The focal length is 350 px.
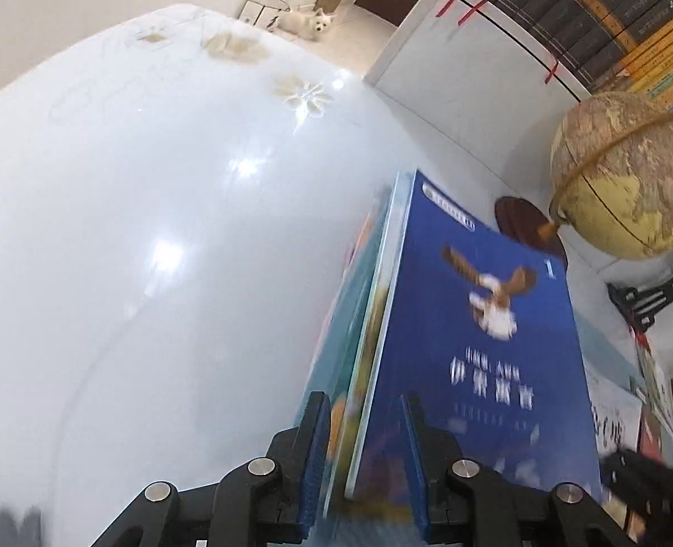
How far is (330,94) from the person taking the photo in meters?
0.366

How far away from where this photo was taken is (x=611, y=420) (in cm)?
26.9

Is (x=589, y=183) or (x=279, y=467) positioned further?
(x=589, y=183)

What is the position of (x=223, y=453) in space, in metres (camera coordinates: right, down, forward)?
(-0.059, 0.089, 0.152)

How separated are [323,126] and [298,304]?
199mm

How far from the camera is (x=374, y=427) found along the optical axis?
0.133 m

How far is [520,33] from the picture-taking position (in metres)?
0.292

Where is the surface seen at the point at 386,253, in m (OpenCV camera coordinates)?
(0.029, -0.012, 0.200)

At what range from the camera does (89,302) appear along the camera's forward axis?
0.530ft

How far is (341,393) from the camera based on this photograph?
0.152m

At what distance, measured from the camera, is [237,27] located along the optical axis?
1.290ft

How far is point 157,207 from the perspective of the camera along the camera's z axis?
0.210m

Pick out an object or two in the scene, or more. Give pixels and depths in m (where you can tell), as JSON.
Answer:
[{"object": "blue book", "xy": [486, 343]}, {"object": "globe", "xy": [627, 174], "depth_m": 0.213}, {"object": "white table", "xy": [114, 253], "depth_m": 0.182}]

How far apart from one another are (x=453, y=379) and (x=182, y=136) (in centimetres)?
26.5

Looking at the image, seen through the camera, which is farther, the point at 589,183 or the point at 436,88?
the point at 436,88

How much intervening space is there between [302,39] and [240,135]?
7.732 feet

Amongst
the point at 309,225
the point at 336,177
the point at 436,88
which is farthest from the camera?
the point at 436,88

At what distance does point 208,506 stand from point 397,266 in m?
0.157
